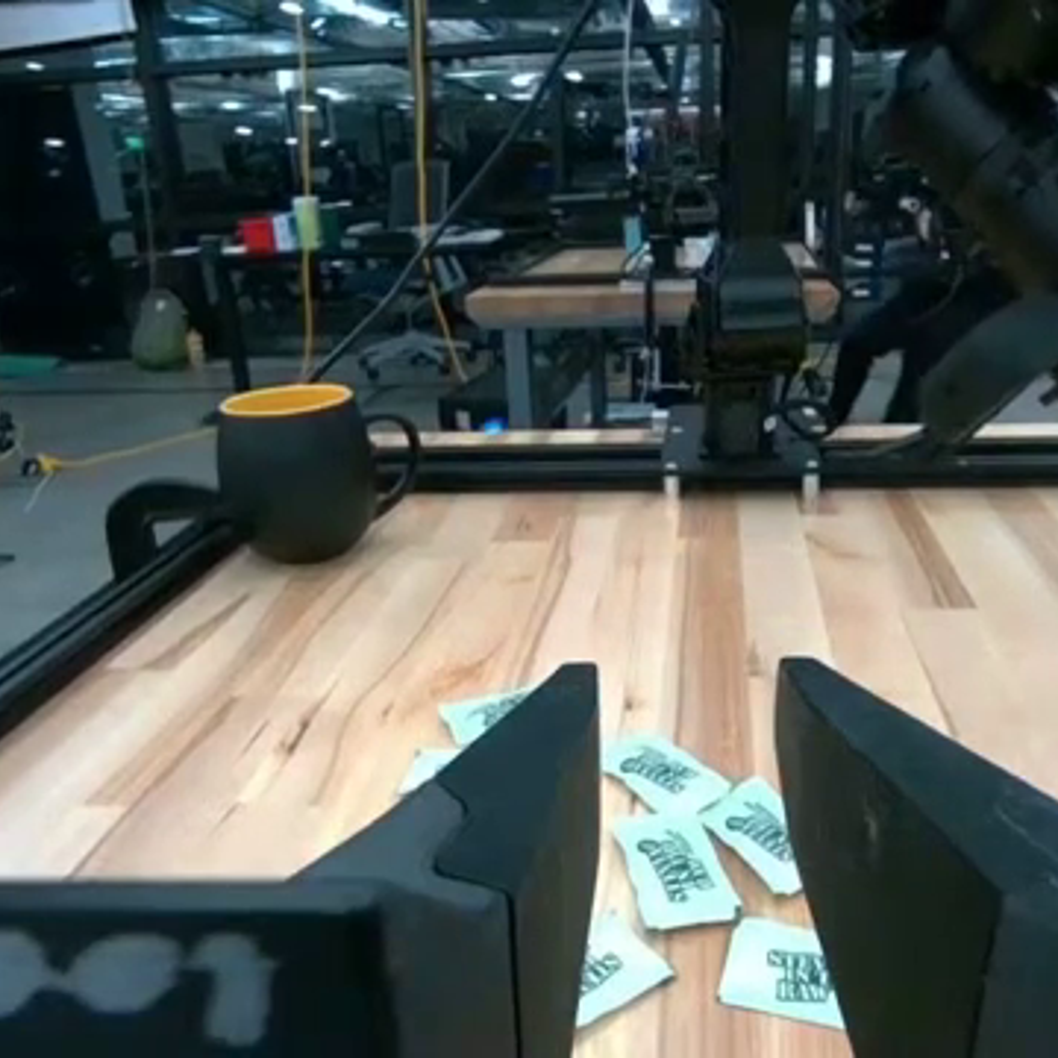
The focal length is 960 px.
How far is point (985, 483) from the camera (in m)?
0.744
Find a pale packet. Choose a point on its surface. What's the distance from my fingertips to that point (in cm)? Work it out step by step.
Where the fingertips would meet: at (698, 705), depth ≈ 11.0 cm
Pale packet: at (677, 877), depth ≈ 34.4 cm
Forward = object depth − fingertip depth = 34.4 − 11.0 = 23.4 cm
Right of the fingertips ≈ 1.4 cm
Down from the fingertips ≈ 10.3 cm
Distance = √(forward² + right² + down²) = √(23.4² + 1.4² + 10.3²) = 25.6 cm
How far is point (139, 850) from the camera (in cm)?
37.1
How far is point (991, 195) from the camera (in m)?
0.368
